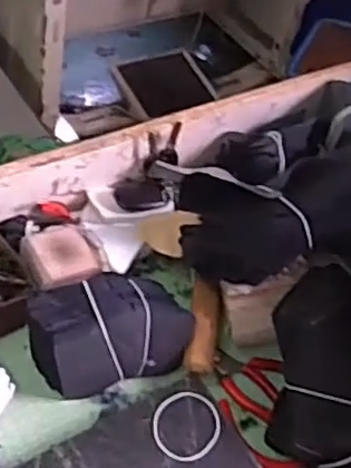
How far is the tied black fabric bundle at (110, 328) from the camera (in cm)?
57.4
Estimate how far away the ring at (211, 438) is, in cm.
55.0
